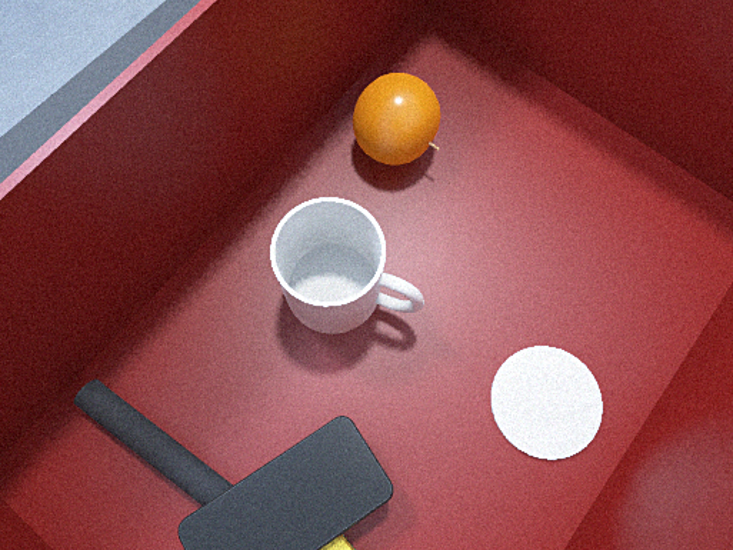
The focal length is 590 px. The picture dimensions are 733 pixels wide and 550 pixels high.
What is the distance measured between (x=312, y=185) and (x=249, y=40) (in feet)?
0.564

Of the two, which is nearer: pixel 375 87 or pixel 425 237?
pixel 375 87

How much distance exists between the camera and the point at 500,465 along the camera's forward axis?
0.473 m

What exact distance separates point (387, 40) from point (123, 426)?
42.0 cm

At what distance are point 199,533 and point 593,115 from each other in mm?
500

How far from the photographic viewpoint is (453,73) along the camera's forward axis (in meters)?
0.580

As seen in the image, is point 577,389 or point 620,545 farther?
point 577,389

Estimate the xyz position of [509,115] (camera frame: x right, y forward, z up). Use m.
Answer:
(0.137, 0.568, 0.154)

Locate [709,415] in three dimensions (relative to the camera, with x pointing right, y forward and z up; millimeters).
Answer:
(229, 395, -94)

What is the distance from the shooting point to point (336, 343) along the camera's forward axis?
0.500 metres

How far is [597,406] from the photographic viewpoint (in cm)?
48.4

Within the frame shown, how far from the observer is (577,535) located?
451 mm

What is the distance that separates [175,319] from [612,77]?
1.432 ft

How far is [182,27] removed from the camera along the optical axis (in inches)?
13.04

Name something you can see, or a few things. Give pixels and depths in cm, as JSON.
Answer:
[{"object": "coaster", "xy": [546, 403], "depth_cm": 48.4}, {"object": "mug", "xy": [335, 266], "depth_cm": 51.5}, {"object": "phone", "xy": [283, 513], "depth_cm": 42.2}]

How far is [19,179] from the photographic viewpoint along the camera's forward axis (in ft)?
0.992

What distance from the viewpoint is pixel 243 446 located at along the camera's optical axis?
0.474 m
